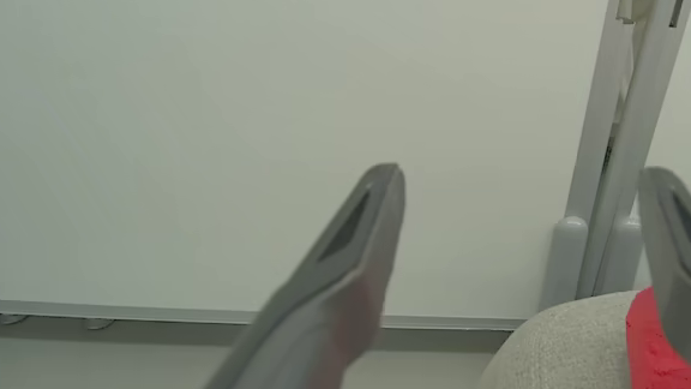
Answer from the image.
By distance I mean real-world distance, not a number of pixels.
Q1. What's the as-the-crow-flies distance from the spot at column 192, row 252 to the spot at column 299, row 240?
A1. 10.9 centimeters.

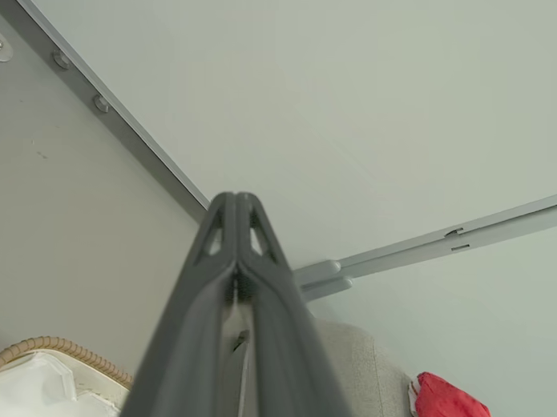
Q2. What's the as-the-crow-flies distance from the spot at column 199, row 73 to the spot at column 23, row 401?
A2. 50.6 centimeters.

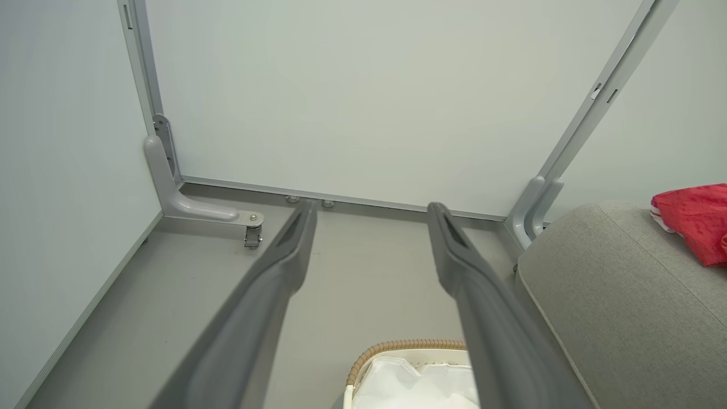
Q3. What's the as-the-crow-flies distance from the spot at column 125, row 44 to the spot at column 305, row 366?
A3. 58.3 centimeters.

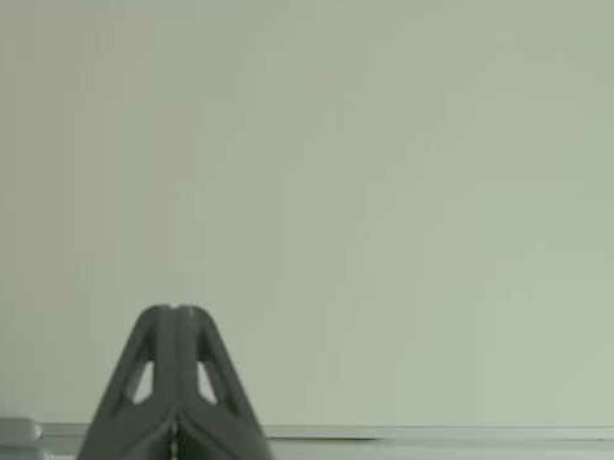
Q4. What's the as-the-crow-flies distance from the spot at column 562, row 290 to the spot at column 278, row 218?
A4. 31.3 centimeters.

